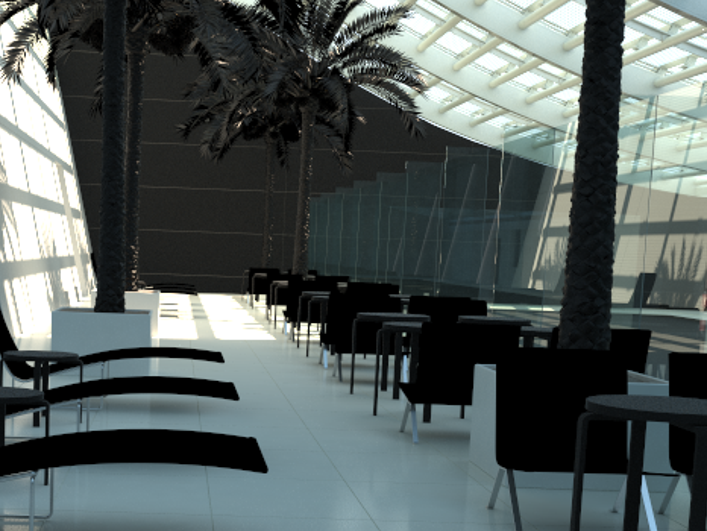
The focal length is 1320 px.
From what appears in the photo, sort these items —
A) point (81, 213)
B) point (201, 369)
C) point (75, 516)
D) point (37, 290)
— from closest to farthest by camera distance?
1. point (75, 516)
2. point (201, 369)
3. point (37, 290)
4. point (81, 213)

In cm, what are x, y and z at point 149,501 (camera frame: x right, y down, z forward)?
(-107, 124, 684)

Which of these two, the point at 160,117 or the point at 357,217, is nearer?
the point at 357,217

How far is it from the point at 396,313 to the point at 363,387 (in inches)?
33.9

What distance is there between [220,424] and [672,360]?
3918mm

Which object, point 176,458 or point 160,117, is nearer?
point 176,458

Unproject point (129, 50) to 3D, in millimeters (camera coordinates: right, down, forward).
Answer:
(-3253, -3089, 19410)

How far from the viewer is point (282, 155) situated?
37.3m

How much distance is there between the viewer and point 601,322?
8.41 meters

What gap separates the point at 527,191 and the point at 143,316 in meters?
4.04

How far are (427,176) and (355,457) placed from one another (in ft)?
35.8

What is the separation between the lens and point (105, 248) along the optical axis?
538 inches

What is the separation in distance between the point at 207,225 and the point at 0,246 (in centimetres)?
1993

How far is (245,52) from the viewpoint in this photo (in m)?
19.1

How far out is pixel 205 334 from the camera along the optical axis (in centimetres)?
2031

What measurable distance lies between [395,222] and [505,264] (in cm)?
854

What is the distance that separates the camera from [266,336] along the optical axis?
67.5 feet

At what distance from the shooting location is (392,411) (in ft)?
37.4

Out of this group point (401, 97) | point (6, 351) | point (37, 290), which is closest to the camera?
point (6, 351)

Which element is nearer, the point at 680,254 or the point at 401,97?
the point at 680,254

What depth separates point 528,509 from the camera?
23.7 ft

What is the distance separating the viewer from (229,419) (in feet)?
34.0

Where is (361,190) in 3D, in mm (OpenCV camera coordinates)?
(126, -1354, 24916)
